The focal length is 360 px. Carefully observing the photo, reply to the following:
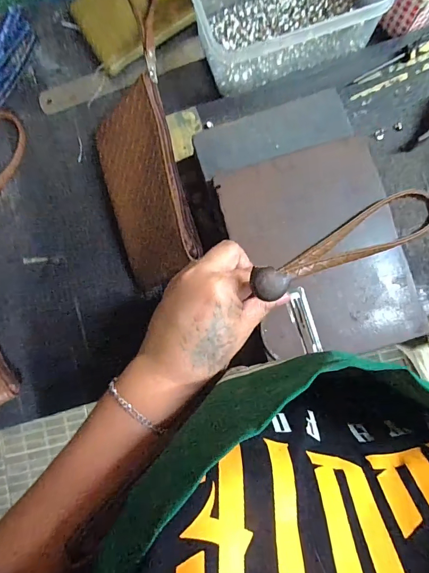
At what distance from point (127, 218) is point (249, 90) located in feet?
0.67

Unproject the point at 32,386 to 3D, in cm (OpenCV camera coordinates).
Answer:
(-20.7, 11.4, 40.7)

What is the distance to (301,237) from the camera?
0.976 ft

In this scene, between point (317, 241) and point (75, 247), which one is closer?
point (317, 241)

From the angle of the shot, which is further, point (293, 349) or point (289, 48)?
point (289, 48)

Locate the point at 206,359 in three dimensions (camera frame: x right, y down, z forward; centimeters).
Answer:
(-0.5, 4.7, 22.8)

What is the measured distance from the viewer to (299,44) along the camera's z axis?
427 mm

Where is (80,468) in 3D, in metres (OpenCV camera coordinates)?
(-0.081, 0.111, 0.216)

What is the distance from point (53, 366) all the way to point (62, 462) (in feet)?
0.67

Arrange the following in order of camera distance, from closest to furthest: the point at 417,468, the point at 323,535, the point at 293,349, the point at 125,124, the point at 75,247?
the point at 323,535 → the point at 417,468 → the point at 293,349 → the point at 125,124 → the point at 75,247

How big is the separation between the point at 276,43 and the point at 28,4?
0.31 meters

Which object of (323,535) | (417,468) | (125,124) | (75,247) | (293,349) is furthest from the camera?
(75,247)

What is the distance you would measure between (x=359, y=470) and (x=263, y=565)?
7.3 cm

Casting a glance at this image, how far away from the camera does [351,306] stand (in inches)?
11.50

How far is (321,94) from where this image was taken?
1.086 ft

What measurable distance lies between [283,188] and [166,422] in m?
0.21

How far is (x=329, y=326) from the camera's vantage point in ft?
0.95

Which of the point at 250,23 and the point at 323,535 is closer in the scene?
the point at 323,535

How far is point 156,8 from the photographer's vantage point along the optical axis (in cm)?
43.7

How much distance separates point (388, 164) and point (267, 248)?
0.669 ft

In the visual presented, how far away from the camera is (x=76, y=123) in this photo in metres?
0.44

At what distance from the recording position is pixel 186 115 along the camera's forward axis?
41.2 cm

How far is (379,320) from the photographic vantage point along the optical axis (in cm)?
28.8
